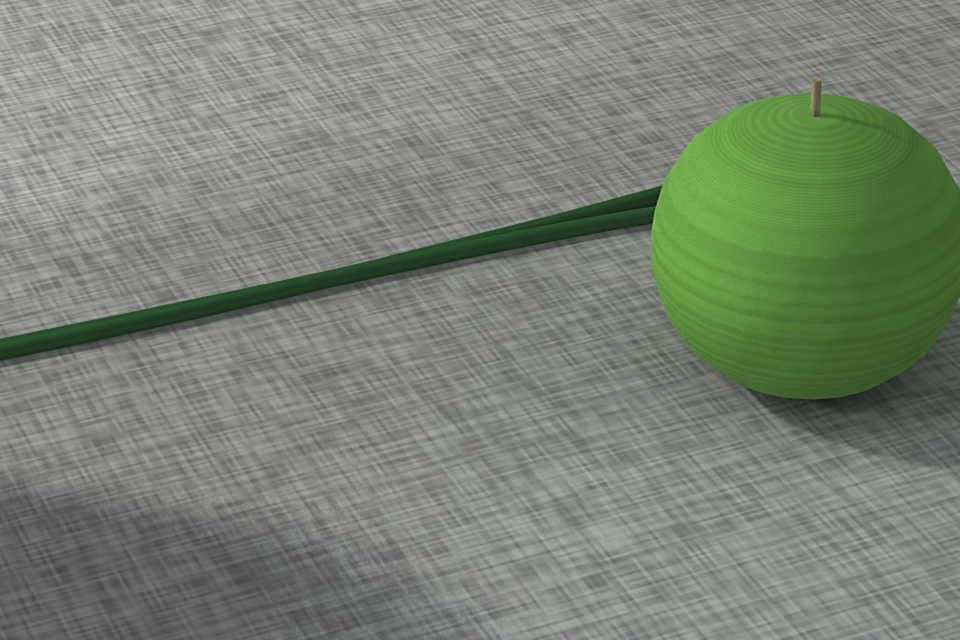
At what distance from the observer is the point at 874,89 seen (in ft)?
3.155

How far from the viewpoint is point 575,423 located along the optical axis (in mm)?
796

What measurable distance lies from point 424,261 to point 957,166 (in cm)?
17.0

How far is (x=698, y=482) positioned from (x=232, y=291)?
0.154m

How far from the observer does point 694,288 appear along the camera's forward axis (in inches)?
30.50

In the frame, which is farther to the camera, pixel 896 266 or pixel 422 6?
pixel 422 6

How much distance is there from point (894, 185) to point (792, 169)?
26 millimetres

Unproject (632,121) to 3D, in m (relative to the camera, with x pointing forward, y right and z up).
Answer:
(0.945, 0.047, 0.062)

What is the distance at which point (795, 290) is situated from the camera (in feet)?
2.493

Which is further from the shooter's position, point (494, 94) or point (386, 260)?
point (494, 94)

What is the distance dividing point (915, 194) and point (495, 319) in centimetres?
13.4

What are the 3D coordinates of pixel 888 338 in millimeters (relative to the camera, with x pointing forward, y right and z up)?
(770, 103, -5)

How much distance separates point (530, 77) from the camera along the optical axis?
97.3 cm

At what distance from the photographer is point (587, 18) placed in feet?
3.314

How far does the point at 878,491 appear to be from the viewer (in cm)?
76.7

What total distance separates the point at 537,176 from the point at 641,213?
44 mm

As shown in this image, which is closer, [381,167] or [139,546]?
[139,546]

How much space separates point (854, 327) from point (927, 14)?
0.271 meters

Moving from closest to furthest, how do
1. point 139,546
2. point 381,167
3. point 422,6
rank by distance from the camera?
point 139,546 < point 381,167 < point 422,6

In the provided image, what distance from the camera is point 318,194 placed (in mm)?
907

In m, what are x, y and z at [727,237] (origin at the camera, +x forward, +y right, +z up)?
(0.765, 0.062, 0.021)

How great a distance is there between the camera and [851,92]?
96.0cm

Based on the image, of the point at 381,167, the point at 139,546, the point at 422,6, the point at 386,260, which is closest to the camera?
the point at 139,546
